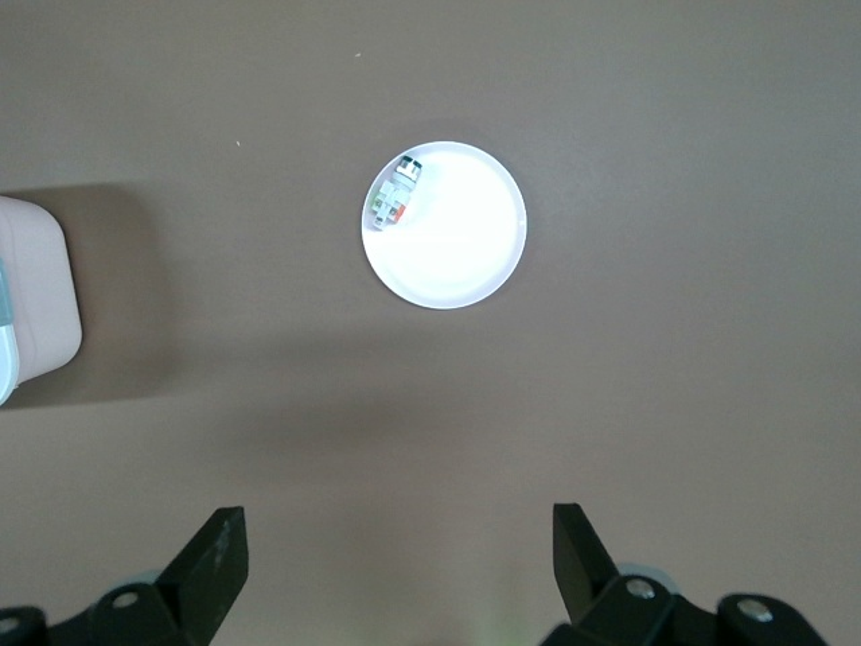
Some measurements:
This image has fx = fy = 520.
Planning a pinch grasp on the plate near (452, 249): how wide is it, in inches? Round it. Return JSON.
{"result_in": 7}

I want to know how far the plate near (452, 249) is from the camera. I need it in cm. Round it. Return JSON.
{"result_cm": 60}

